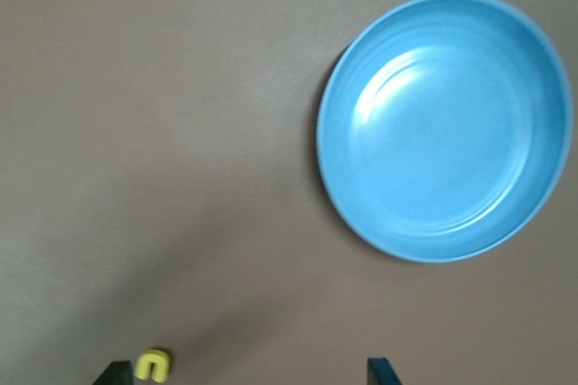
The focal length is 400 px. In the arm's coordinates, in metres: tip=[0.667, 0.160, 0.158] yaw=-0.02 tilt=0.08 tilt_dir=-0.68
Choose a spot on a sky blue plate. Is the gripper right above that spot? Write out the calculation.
Sky blue plate: at (446, 127)
Where the gripper would land: (249, 261)
Error right in the image ~ 0.158 m
Error up in the image ~ 0.106 m
Image right, in the arm's axes = (cos(yaw), sin(yaw)) = (cos(-0.02), sin(-0.02)) = (1.000, -0.020)
Image up, in the arm's axes = (-sin(yaw), cos(yaw)) = (0.020, 1.000)
Move = error right * image right + error up * image up = 0.158 * (1.000, -0.020) + 0.106 * (0.020, 1.000) = (0.160, 0.103) m
Goal = tip + move = (0.667, 0.160) + (0.160, 0.103) = (0.827, 0.263) m
Length of the move = sqrt(0.160**2 + 0.103**2) = 0.190 m
Lined up (within 0.02 m)? 0.190 >= 0.02, so no
